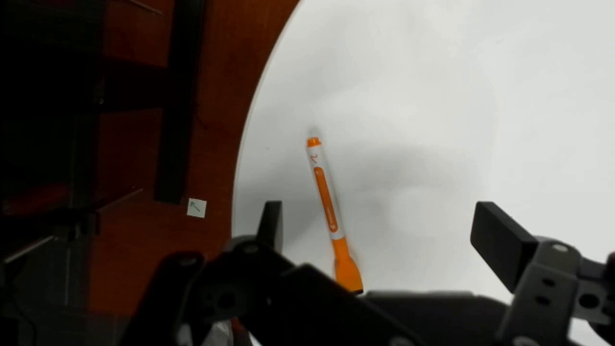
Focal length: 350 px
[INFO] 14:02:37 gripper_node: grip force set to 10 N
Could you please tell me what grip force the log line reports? The log line reports a grip force of 10 N.
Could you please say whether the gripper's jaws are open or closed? Open
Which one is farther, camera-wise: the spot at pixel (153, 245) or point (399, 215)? spot at pixel (153, 245)
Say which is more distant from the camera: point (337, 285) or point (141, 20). point (141, 20)
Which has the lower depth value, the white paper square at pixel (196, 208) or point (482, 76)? point (482, 76)
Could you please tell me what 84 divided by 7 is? 12
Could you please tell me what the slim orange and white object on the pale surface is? A marker pen
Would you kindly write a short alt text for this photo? A robot gripper hovers above a round white table with an orange and white item lying on it.
